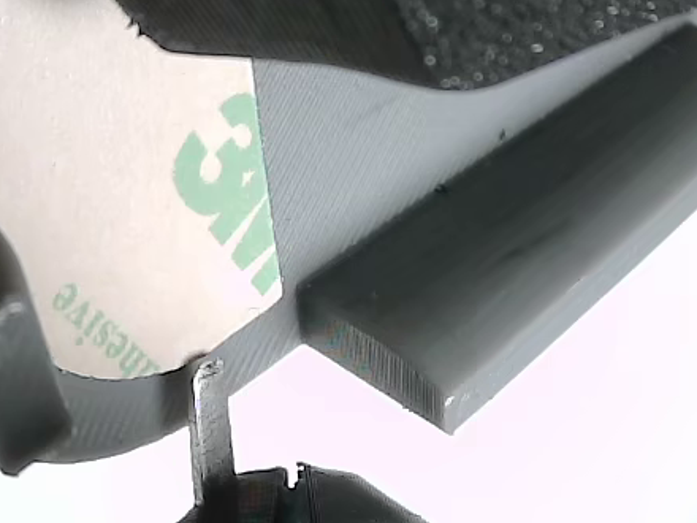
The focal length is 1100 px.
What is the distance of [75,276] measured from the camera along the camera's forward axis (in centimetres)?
9.3

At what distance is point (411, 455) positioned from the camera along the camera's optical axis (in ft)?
0.897

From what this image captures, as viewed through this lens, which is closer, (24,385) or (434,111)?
(24,385)

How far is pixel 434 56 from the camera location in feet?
0.210

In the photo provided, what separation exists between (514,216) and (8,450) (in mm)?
76

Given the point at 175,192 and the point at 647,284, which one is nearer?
the point at 175,192

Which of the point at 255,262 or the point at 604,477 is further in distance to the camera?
the point at 604,477

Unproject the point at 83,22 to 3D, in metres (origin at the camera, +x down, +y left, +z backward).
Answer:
(-0.019, 0.021, -0.082)

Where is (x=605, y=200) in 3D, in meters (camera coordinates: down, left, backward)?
(-0.008, -0.031, -0.131)

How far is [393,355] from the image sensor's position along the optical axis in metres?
0.112

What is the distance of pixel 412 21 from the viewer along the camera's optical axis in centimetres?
6.1

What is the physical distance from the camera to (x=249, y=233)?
0.109 metres

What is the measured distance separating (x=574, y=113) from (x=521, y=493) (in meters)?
0.223

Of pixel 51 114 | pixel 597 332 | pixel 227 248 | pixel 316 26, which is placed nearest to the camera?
pixel 316 26

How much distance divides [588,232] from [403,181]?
0.074 feet

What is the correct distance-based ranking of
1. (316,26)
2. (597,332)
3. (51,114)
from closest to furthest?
(316,26) → (51,114) → (597,332)

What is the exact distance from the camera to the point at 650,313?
36.6 cm

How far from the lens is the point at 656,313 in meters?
0.372

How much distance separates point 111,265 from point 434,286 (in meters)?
0.038

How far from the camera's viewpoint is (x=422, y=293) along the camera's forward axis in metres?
0.118

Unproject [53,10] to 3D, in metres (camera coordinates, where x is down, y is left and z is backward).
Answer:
(-0.020, 0.023, -0.079)

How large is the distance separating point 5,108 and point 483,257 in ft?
0.198
